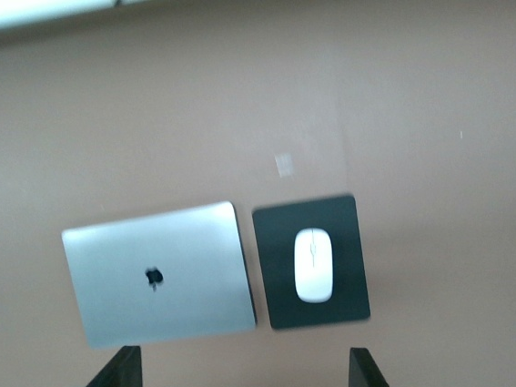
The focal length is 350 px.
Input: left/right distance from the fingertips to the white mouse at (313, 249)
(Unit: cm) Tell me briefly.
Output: That's 7.9cm to the right.
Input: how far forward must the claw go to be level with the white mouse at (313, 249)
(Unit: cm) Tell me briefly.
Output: Approximately 38.2cm.
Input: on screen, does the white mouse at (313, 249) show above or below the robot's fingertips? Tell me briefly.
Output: The white mouse at (313, 249) appears above the robot's fingertips in the image.
